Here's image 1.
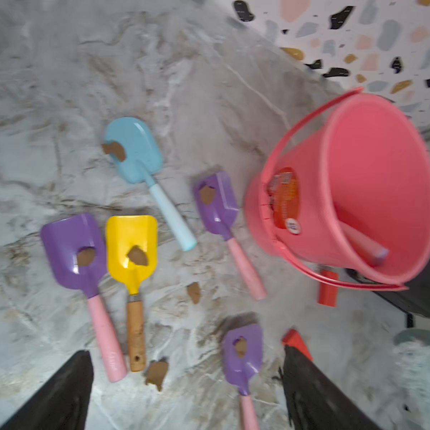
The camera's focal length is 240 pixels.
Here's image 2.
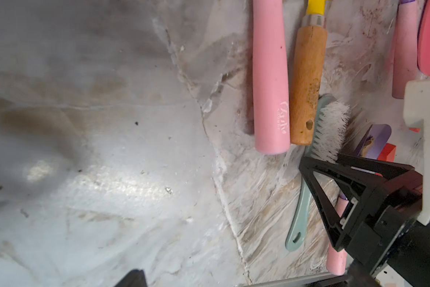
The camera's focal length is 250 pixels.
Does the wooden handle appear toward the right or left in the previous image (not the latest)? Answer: left
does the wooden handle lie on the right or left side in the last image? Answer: right
